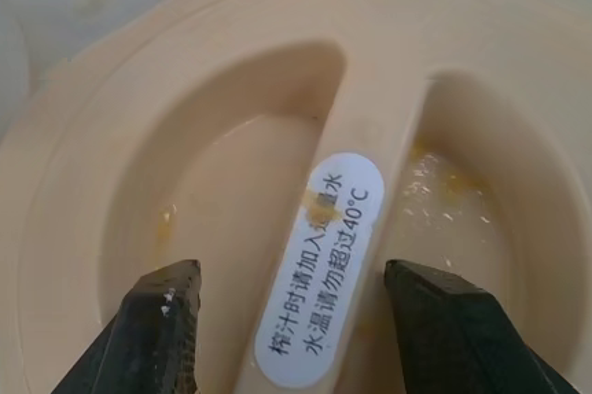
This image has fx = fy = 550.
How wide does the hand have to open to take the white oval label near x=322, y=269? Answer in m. About 0.012 m, judging by the image.
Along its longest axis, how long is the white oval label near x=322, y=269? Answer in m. It's 0.040 m long.
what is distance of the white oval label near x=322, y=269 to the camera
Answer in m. Depth: 0.086 m.
